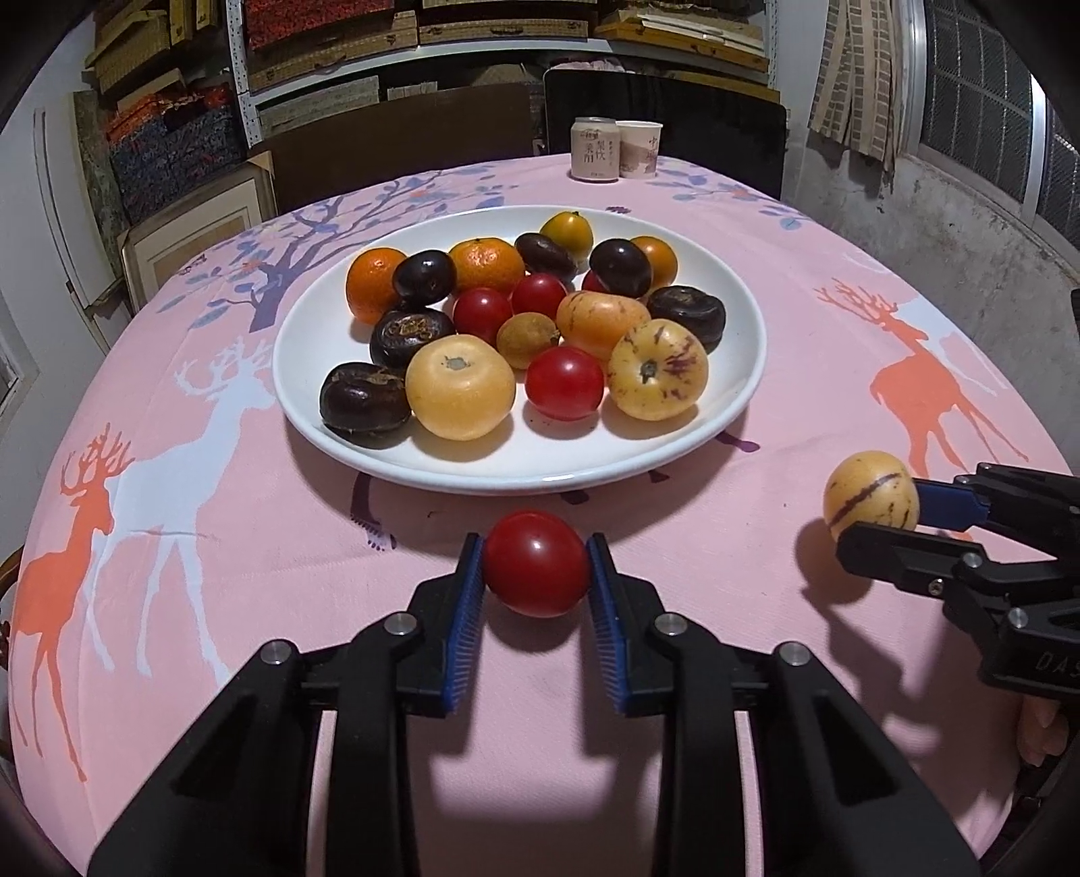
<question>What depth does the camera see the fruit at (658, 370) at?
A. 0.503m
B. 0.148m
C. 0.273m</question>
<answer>B. 0.148m</answer>
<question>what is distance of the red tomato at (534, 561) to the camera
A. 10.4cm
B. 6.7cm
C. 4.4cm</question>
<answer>A. 10.4cm</answer>
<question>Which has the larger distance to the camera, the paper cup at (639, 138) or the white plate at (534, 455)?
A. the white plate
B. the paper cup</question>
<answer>B. the paper cup</answer>
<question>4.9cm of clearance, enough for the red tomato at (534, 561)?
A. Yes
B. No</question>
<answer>A. Yes</answer>
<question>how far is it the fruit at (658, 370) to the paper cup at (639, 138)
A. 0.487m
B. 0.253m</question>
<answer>A. 0.487m</answer>
